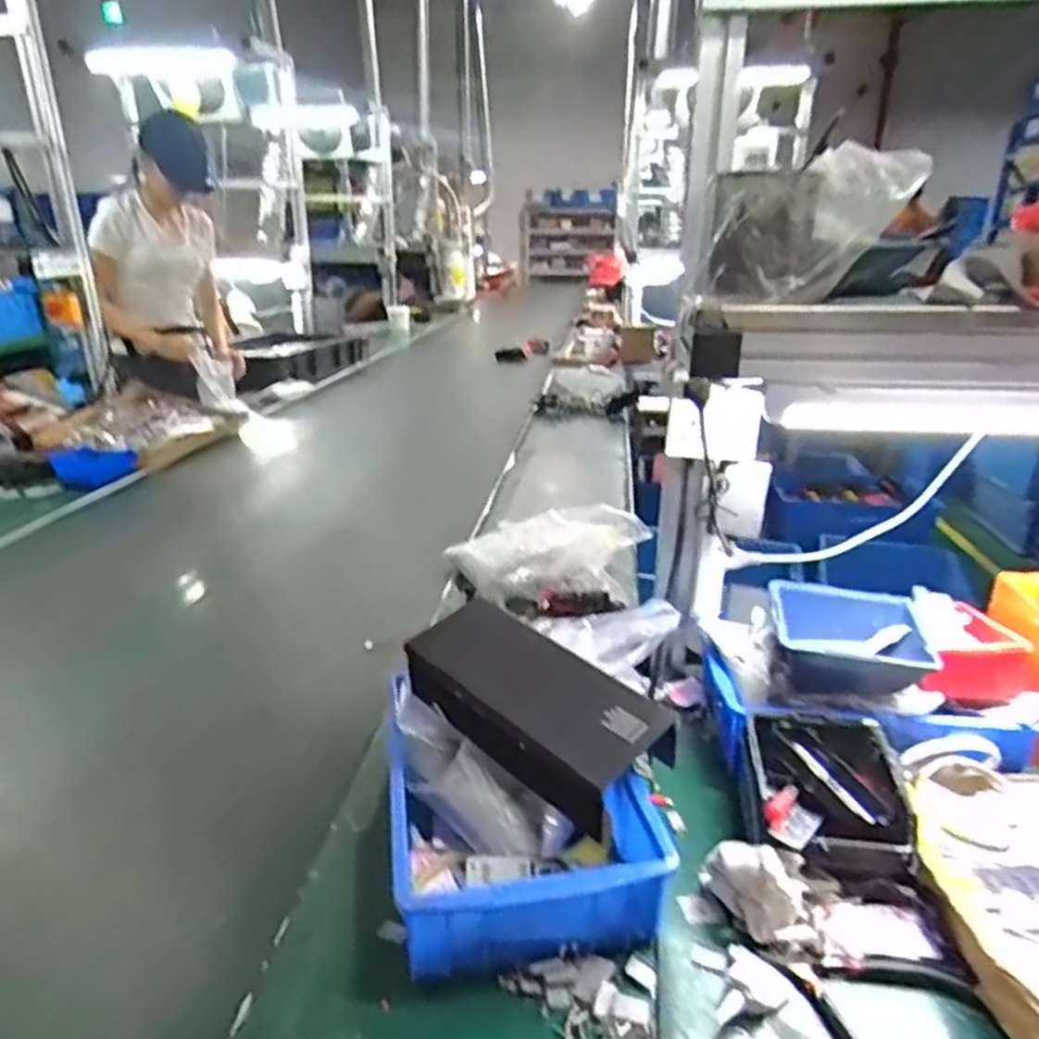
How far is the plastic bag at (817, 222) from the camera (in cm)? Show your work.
Endpoints: (721, 181), (926, 181)
True size ≈ 16.4 cm
Size in pixels = 926 - 721 = 205 px
Focal length ≈ 740 px
Distance from the camera = focal length × true size / size in pixels = 740 × 16.4 / 205 = 59.2 cm
